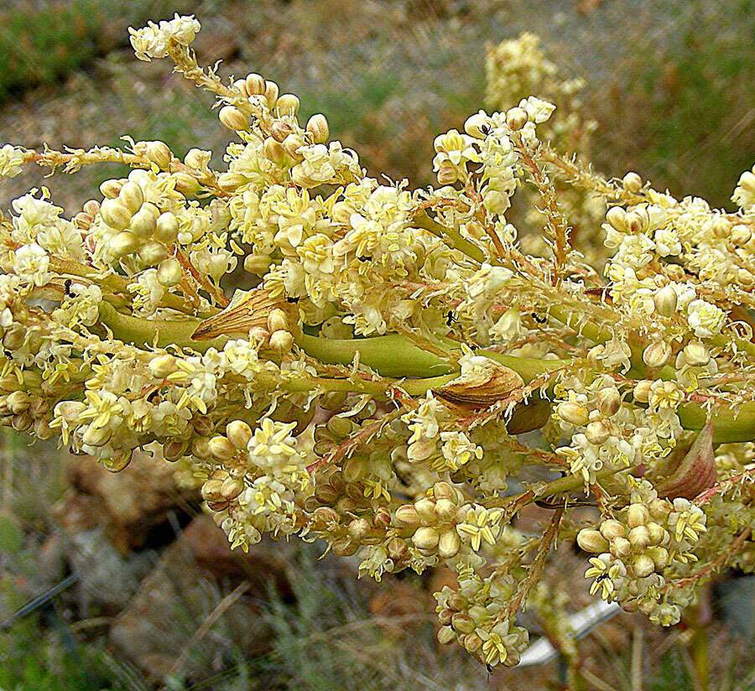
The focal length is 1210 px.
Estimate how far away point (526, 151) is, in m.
0.651
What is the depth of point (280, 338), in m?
0.634
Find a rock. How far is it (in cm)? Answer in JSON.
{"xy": [127, 497], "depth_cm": 130.4}
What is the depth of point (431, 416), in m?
0.632
